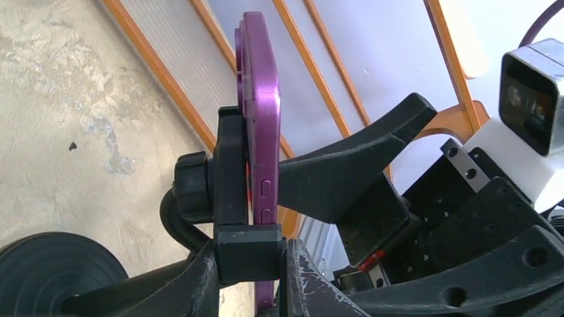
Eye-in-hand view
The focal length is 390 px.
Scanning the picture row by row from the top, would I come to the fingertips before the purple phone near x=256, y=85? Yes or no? No.
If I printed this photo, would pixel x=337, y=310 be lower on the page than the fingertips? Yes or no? Yes.
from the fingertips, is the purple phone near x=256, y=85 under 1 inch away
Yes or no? No.
